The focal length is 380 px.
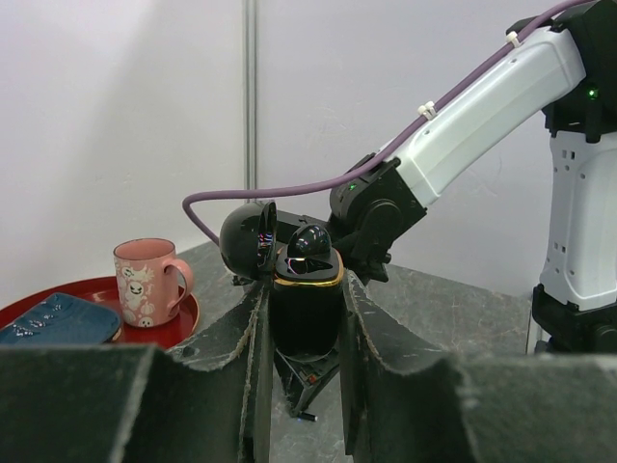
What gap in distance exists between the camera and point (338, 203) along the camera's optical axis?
1.125 ft

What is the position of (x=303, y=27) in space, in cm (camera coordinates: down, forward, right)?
(-47.5, 86.8, -2.5)

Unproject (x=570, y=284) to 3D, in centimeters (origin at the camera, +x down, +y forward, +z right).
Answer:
(5.5, 40.4, 27.7)

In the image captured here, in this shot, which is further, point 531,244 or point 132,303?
point 531,244

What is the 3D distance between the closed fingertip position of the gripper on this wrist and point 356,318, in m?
0.053

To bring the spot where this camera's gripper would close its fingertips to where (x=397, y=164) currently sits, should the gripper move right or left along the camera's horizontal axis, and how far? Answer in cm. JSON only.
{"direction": "right", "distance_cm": 7.1}

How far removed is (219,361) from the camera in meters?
0.067

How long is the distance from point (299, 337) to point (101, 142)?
72.2 centimetres

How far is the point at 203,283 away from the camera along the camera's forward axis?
28.74 inches

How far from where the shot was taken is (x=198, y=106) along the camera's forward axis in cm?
85.9

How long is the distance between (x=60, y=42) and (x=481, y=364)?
775 millimetres

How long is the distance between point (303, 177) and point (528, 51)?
69.6cm

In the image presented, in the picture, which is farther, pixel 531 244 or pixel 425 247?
pixel 425 247

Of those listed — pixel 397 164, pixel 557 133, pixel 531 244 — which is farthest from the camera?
pixel 531 244

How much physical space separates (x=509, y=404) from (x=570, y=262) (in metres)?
0.444

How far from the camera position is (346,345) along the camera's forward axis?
0.107m

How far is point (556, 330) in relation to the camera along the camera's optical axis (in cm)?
44.0

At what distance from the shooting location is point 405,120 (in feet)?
2.640

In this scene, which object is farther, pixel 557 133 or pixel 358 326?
pixel 557 133

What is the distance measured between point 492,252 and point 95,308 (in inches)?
28.91

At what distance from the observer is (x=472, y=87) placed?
0.323 meters

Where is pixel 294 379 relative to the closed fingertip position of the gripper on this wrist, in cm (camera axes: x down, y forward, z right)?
(14.2, 26.5, -2.0)

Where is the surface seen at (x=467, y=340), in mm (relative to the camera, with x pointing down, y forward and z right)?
(171, 594, 242)

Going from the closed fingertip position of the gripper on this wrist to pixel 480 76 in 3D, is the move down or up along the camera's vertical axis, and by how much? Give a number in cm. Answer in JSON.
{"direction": "up", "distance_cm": 15.6}

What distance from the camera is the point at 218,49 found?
869 millimetres

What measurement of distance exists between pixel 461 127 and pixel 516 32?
0.403 feet

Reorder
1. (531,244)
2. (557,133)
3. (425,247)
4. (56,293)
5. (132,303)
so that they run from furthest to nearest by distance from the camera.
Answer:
(425,247) → (531,244) → (56,293) → (132,303) → (557,133)
